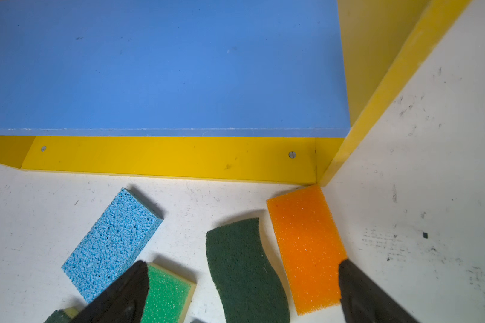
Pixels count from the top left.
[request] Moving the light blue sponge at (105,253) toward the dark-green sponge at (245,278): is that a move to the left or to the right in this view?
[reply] right
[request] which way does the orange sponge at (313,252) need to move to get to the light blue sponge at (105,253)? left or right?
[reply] left
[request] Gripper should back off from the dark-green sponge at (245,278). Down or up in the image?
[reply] up
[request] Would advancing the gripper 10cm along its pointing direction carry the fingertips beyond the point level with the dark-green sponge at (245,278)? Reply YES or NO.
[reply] YES
